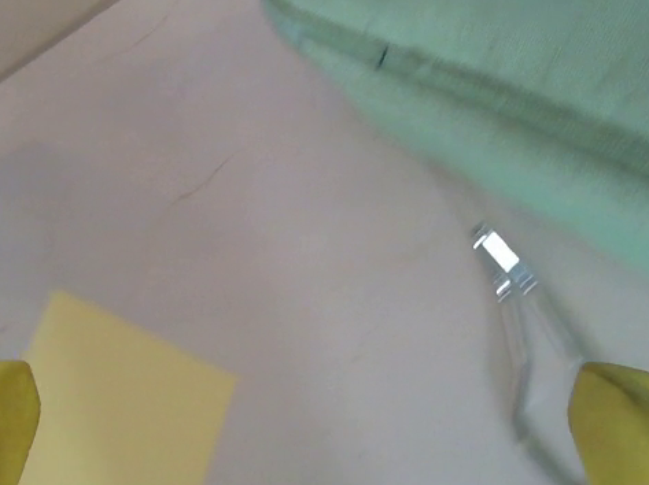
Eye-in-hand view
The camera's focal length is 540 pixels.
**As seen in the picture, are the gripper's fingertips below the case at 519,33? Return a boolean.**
True

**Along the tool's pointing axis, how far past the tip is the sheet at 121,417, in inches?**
Approx. 6.3 inches

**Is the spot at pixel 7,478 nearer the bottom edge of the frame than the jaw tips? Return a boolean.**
True

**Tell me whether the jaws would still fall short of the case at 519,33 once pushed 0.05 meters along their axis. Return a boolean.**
True

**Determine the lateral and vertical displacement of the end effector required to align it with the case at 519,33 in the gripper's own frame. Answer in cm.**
6.0 centimeters to the right, 4.6 centimeters up

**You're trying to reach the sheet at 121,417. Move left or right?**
Left

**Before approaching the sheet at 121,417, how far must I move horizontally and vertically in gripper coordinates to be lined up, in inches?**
4.3 inches to the left, 7.6 inches down

